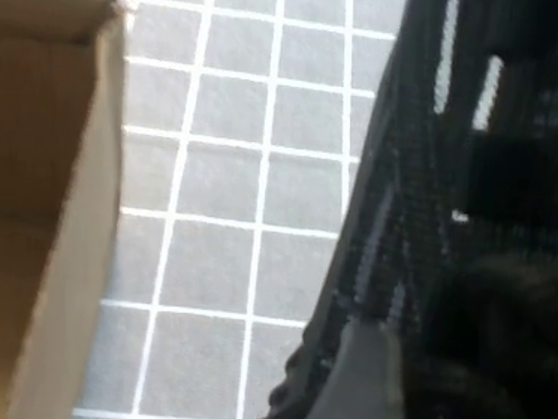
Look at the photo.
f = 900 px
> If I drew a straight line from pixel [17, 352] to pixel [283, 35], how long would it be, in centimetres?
22.5
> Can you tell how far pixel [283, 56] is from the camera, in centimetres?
47.7
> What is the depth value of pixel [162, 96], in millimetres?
449
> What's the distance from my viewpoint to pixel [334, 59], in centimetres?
48.0
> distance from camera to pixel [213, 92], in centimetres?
45.5
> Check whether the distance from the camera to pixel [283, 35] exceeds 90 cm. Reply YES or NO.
NO
